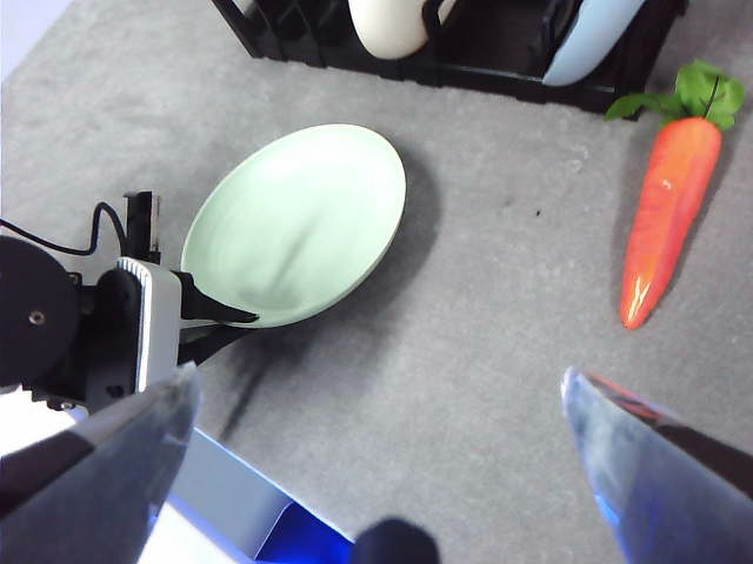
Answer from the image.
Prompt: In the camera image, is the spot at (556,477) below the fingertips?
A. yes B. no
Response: A

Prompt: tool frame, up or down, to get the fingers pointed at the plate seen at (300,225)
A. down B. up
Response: A

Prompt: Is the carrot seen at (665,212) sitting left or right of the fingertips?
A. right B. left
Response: A

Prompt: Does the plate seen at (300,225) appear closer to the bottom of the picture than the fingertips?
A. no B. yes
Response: A

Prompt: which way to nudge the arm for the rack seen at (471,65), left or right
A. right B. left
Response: A

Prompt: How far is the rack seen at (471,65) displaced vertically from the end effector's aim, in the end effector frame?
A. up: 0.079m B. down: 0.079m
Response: A

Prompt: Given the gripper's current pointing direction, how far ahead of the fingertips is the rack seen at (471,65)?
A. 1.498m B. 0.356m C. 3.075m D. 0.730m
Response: B

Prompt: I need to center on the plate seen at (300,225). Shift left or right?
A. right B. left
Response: B

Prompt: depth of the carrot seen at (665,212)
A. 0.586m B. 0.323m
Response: B

